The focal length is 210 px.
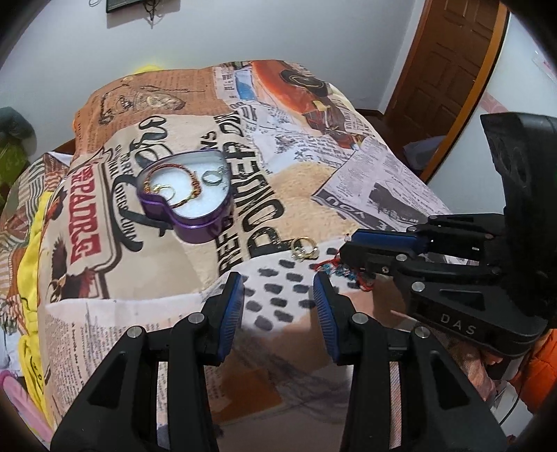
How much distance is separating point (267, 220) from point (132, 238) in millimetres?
132

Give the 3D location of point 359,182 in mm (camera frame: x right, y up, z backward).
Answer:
(111, 59, -281)

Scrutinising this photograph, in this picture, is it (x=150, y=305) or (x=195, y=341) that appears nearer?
(x=195, y=341)

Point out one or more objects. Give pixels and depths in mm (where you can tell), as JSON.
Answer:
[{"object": "purple heart-shaped tin", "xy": [186, 195], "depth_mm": 190}, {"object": "printed blanket", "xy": [303, 181], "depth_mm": 220}, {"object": "red-gold bracelet", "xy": [167, 179]}, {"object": "wooden door", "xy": [449, 66]}]

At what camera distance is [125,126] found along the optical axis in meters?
0.289

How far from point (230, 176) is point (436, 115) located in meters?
1.971

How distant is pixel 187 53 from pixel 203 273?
4.334 ft

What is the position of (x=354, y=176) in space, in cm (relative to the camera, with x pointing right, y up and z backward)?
(10.8, 6.8, -28.7)

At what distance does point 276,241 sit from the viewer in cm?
16.2

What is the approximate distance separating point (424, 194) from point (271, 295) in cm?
33.6

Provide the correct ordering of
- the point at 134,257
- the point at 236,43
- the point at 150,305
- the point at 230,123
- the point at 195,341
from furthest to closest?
1. the point at 236,43
2. the point at 230,123
3. the point at 134,257
4. the point at 150,305
5. the point at 195,341

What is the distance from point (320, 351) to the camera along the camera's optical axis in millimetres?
108

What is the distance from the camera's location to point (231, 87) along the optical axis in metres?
0.534

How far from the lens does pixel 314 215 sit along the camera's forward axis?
184 mm

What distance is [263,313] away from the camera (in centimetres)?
12.3

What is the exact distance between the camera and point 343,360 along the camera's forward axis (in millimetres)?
64

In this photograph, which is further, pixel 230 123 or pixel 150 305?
pixel 230 123

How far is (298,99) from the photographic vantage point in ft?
1.723
